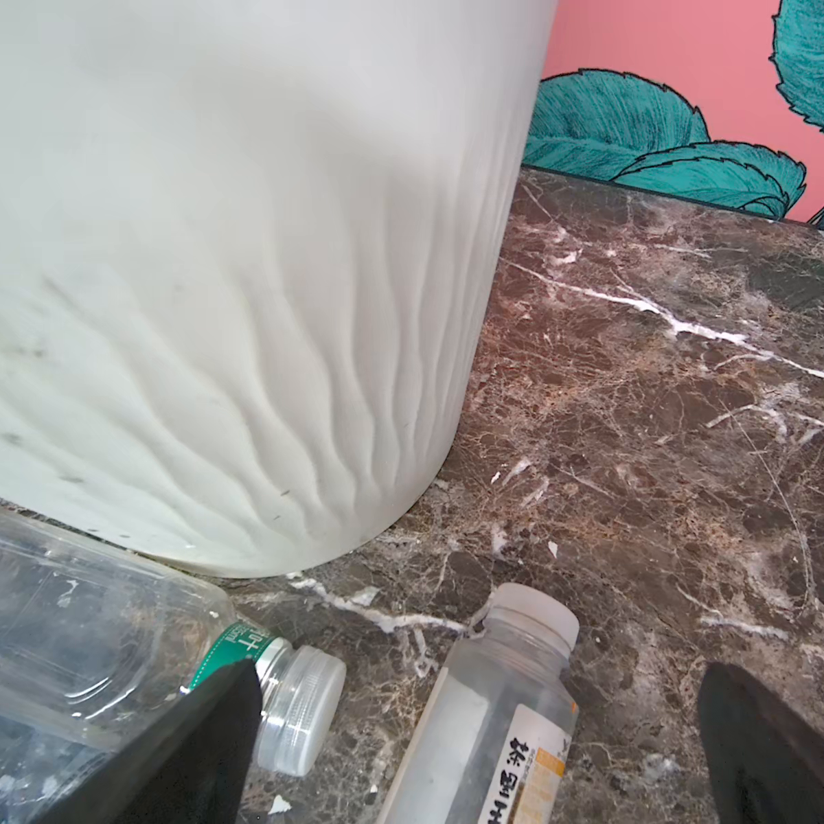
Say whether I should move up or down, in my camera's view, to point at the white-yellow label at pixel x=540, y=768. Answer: Down.
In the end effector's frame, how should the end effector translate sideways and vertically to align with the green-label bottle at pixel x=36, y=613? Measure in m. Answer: 0.158 metres to the left, 0.044 metres down.
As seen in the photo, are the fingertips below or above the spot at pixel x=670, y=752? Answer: Above.
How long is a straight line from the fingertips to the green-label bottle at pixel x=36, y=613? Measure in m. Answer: 0.175 metres.
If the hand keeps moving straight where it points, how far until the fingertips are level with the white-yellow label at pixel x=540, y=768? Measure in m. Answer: 0.032 metres.
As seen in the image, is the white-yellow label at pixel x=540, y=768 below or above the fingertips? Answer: Below.
